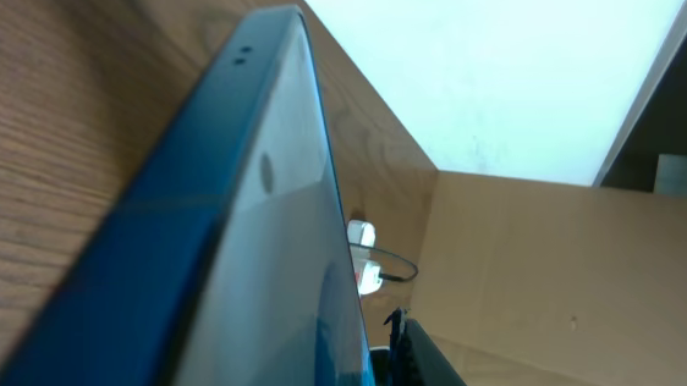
(1) Determine whether the point at (x=6, y=251) is located at a distance greater than 6 in from the camera. (yes/no)
Solution: yes
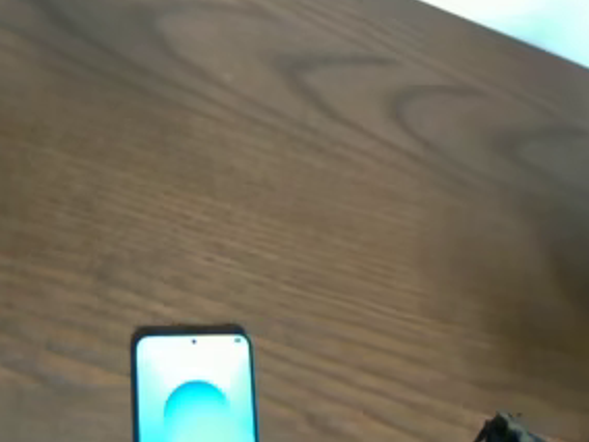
(2) Determine whether the point at (x=484, y=399) is located at a distance greater than 10 in from the camera. (yes/no)
Solution: yes
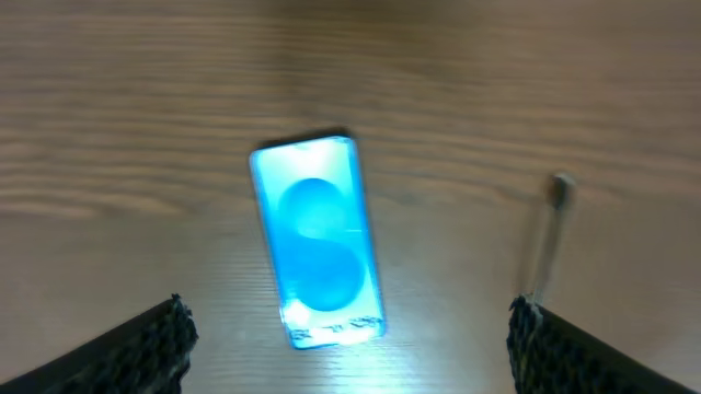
(3) Determine whether the point at (x=446, y=37) is located at a distance greater than 5 in from the camera. (yes/no)
Solution: yes
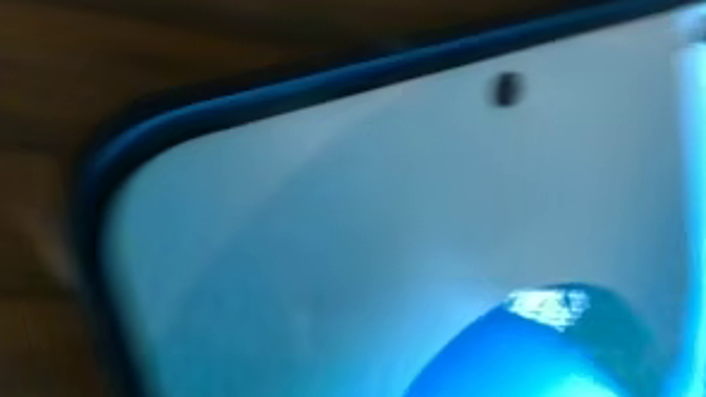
(4) Determine whether the point at (x=676, y=364) is located at a distance greater than 2 in from the camera. (yes/no)
Solution: yes
